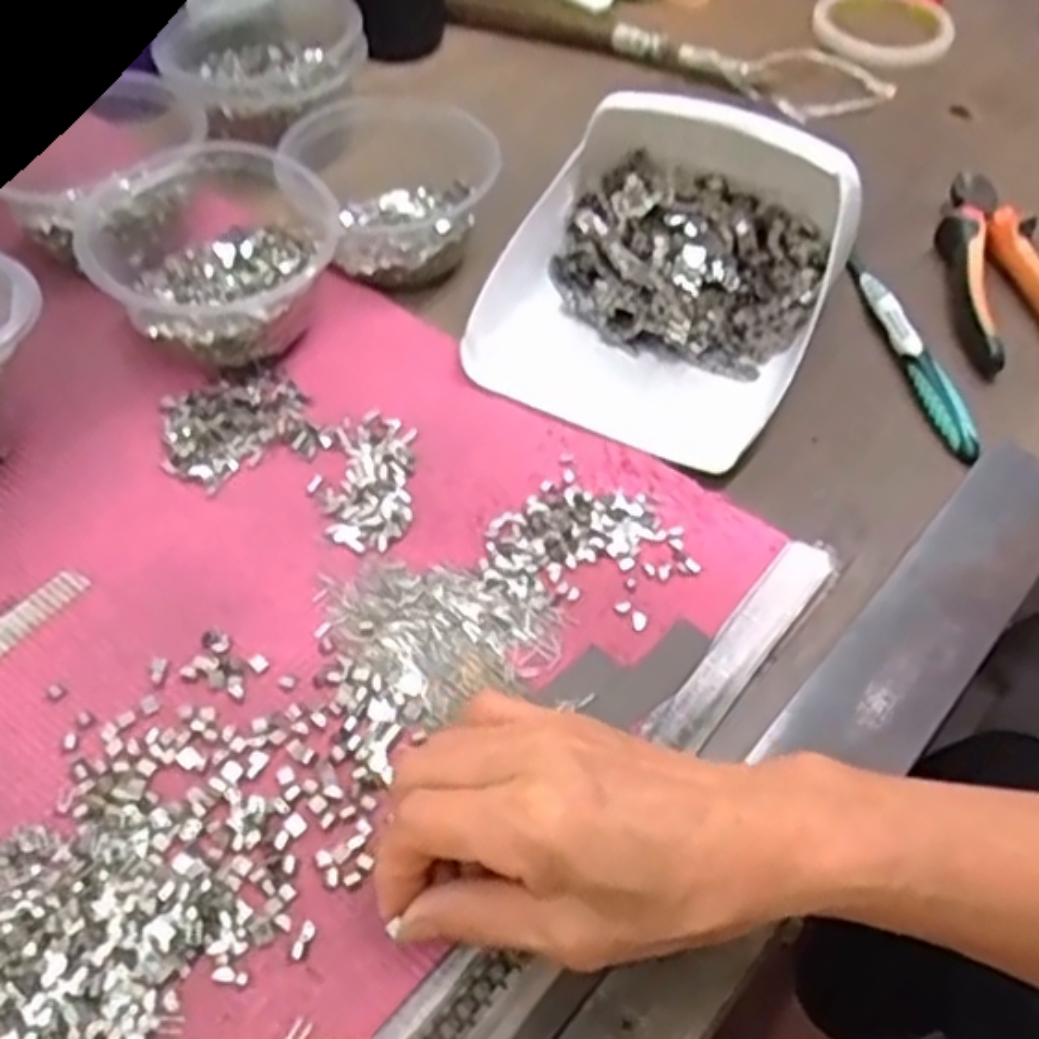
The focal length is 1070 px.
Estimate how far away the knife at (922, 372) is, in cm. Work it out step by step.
Opposite edges: (852, 255), (976, 460)
Physical size across the line of sight ≈ 12.1 cm
Apparent size = √((976 − 852)² + (460 − 255)²) = 240 px
Distance = focal length × physical size ÷ apparent size = 1070 × 12.1 ÷ 240 = 53.9 cm
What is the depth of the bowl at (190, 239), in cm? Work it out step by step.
Opposite edges: (73, 232), (341, 232)
Physical size across the line of sight ≈ 13.3 cm
Apparent size = 341 − 73 = 268 px
Distance = focal length × physical size ÷ apparent size = 1070 × 13.3 ÷ 268 = 53.1 cm
